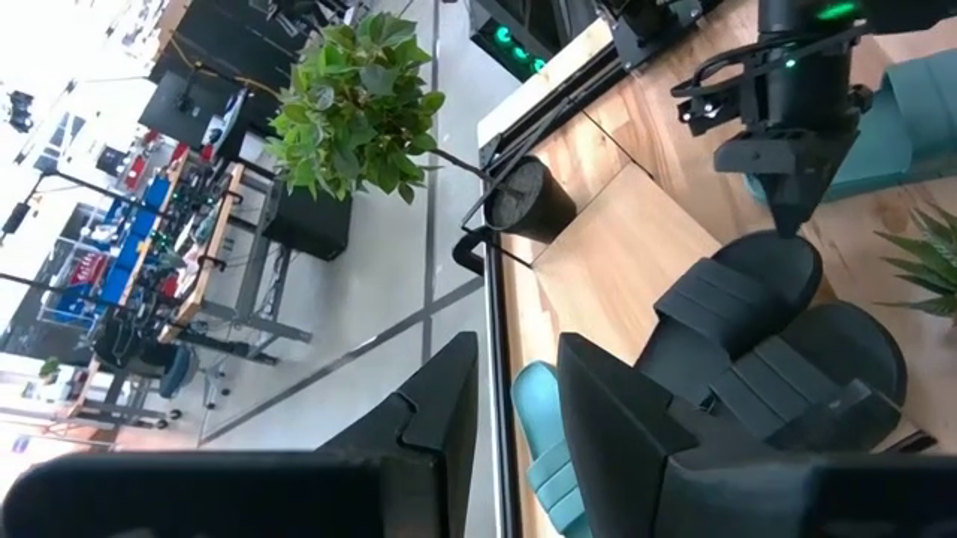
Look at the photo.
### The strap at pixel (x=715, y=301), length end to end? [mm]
91

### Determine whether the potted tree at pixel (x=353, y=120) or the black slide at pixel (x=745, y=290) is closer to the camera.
black slide

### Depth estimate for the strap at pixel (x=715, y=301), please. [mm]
414

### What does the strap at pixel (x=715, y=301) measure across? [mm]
63

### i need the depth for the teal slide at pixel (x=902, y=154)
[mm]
414

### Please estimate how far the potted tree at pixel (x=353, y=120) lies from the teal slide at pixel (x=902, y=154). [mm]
500

